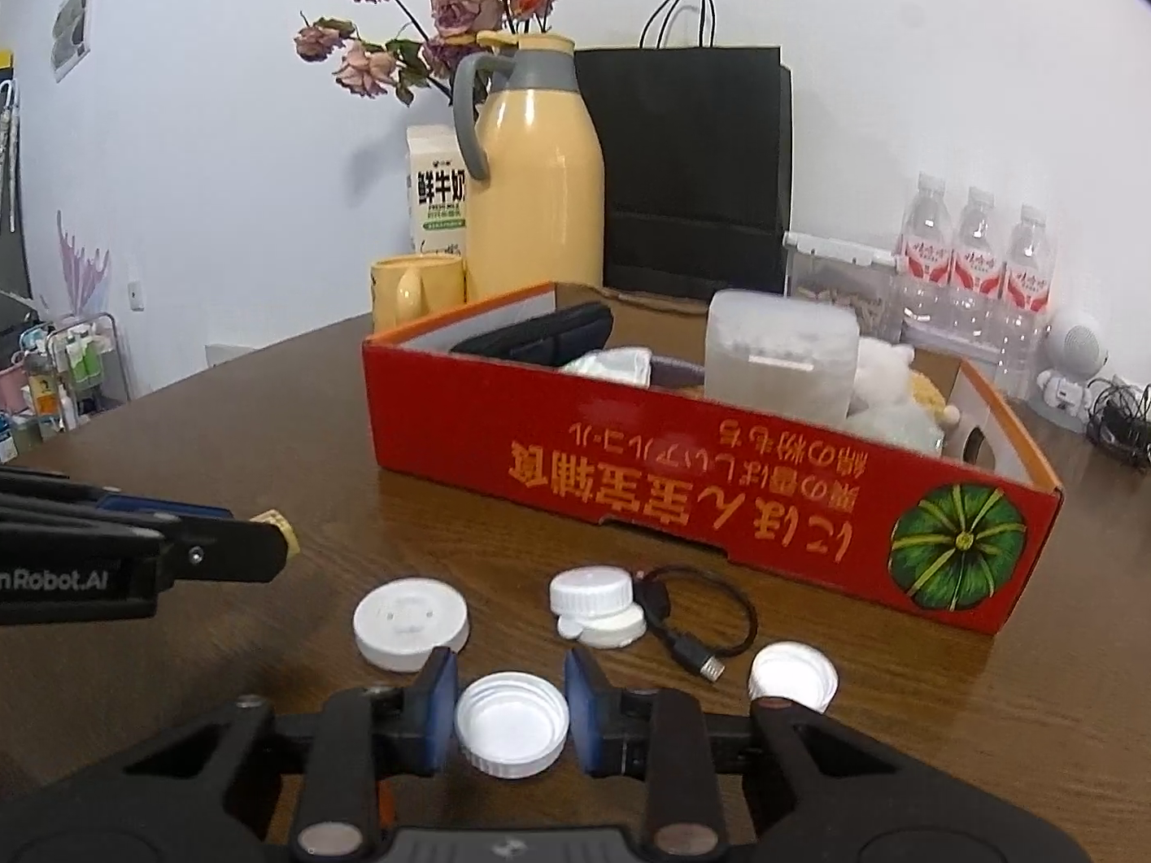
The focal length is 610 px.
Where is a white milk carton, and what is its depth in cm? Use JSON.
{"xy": [435, 179], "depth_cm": 61.1}
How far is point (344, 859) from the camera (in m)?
0.05
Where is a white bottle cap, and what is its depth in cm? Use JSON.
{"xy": [403, 620], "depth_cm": 20.5}
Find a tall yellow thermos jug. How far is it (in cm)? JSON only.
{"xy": [534, 168], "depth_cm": 48.1}
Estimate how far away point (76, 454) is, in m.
0.37
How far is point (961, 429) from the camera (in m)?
0.30
